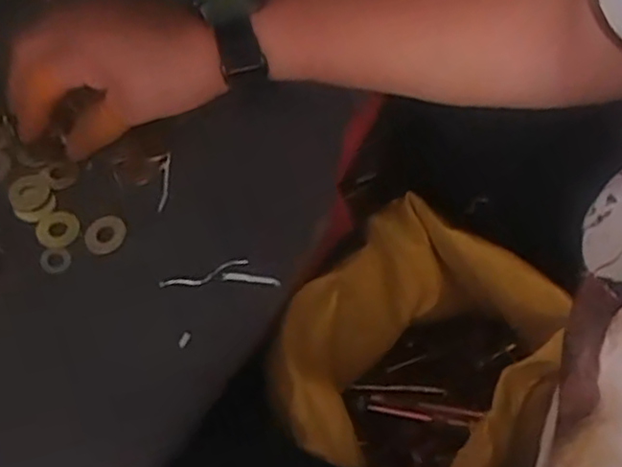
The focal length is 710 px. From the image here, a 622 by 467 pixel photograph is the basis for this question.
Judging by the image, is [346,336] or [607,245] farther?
[346,336]

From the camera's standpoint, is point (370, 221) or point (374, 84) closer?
point (374, 84)

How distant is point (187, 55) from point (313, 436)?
250 mm

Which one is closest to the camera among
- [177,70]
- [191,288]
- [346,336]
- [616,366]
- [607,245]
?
[616,366]

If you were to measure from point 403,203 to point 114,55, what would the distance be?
0.868ft

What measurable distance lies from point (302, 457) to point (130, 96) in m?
0.247

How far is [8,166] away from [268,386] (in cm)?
21.0

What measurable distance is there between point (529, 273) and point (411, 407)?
17.1 cm

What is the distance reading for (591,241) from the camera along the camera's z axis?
0.357 m

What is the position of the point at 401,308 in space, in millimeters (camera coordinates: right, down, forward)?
(71, 59, 559)

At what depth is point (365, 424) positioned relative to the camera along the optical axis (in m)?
0.600

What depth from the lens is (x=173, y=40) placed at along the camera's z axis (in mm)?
397

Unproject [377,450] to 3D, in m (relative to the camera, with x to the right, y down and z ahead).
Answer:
(0.054, 0.179, 0.586)

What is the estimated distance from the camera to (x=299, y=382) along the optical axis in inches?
18.26

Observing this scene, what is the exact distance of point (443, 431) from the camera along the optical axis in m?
0.589

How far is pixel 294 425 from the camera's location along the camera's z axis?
45.3cm

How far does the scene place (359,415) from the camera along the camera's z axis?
60.4 centimetres

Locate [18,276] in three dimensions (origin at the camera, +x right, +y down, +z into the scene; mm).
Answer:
(-160, 24, 384)

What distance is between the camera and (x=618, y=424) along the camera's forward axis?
0.312m

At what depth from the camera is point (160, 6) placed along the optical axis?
1.218ft

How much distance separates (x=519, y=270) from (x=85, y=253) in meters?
0.300

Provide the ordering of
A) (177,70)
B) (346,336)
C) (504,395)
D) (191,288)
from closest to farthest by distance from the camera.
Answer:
(191,288)
(177,70)
(504,395)
(346,336)

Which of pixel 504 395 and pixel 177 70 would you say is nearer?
pixel 177 70
